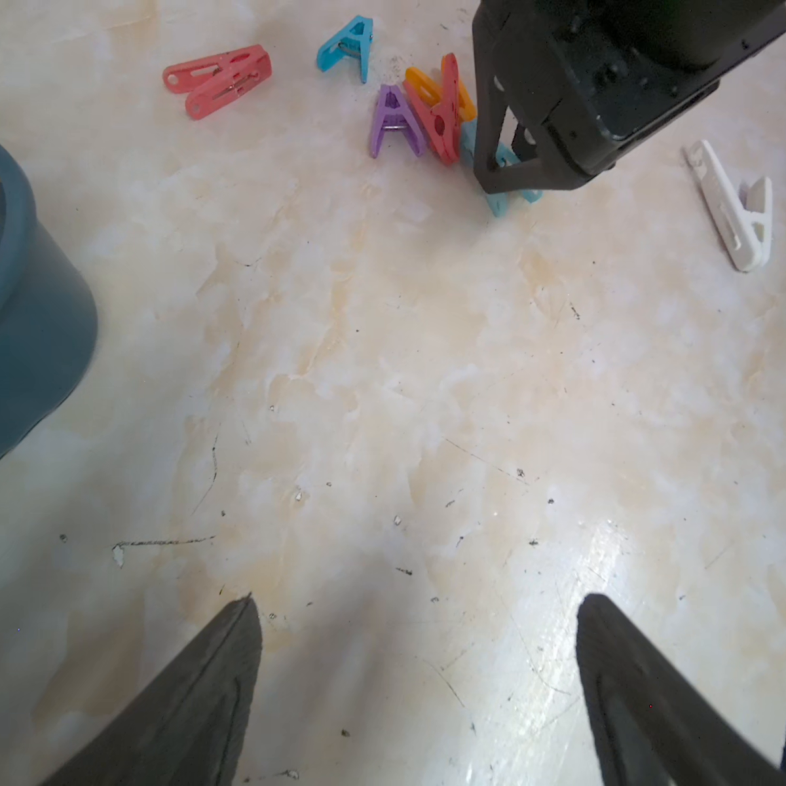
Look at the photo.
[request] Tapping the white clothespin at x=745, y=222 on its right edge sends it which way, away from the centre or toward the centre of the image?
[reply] Toward the centre
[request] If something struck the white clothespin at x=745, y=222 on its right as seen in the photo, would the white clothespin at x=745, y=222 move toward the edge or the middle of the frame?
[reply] The middle
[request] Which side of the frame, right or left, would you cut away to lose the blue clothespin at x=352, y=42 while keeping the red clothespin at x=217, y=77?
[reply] Right
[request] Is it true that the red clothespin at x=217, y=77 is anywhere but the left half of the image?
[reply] No
